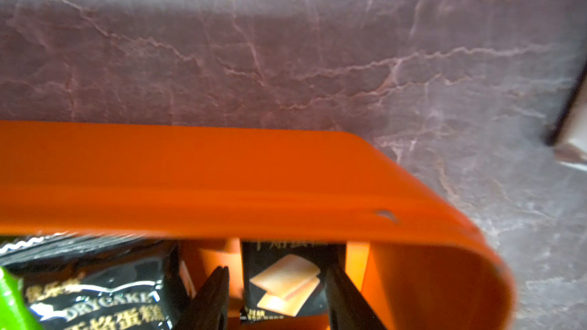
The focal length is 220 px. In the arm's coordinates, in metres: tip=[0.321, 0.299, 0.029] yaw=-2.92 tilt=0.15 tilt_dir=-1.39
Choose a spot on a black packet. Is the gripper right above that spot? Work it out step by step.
Black packet: at (288, 279)
Where the gripper would land: (276, 279)
Error right in the picture ≈ 0.005 m
Error up in the picture ≈ 0.000 m
Picture right, in the arm's axes = (cos(yaw), sin(yaw)) = (cos(-2.92), sin(-2.92)) = (-0.976, -0.220)
Picture up, in the arm's axes = (-sin(yaw), cos(yaw)) = (0.220, -0.976)
Move = error right · picture right + error up · picture up = 0.005 · (-0.976, -0.220) + 0.000 · (0.220, -0.976) = (-0.005, -0.001) m
Target = tip + move = (0.321, 0.299) + (-0.005, -0.001) = (0.316, 0.298) m
Length of the move = √((-0.005)² + (-0.001)²) = 0.005 m
Lined up (within 0.02 m)? 0.005 < 0.02, so yes
